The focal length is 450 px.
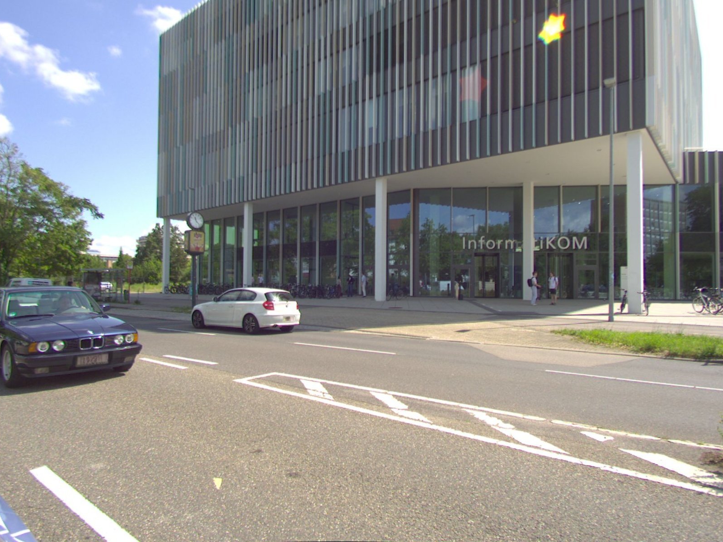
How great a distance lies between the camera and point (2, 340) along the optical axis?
6.30 meters

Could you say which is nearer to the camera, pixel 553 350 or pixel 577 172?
pixel 553 350

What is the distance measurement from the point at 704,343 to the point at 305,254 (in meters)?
32.3

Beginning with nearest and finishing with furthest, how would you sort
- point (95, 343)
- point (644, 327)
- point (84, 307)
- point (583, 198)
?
1. point (95, 343)
2. point (84, 307)
3. point (644, 327)
4. point (583, 198)

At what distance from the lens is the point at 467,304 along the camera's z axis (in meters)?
27.3

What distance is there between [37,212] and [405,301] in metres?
39.1

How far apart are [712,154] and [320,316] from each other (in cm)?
3215

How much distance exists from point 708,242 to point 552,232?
996 cm

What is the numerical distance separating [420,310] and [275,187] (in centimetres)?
1749

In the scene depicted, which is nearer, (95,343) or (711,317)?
(95,343)

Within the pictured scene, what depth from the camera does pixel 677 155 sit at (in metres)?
28.5

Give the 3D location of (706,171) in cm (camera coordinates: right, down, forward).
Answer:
(2319, -651, 3139)

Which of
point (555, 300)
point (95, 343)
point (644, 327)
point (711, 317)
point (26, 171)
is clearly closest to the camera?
point (95, 343)

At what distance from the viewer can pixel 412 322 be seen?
57.3 feet

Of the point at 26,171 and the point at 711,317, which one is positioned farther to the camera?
the point at 26,171

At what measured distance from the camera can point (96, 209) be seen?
4977cm

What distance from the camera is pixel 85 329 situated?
269 inches

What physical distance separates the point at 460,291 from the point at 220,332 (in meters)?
19.5

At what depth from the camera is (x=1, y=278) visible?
46.2 m

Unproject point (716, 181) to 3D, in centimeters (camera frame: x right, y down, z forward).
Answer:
(2387, -586, 3142)

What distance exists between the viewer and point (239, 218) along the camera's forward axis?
4663 centimetres

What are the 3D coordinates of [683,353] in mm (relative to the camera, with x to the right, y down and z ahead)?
(6909, 1723, 10032)

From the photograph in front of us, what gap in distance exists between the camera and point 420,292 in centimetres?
3301
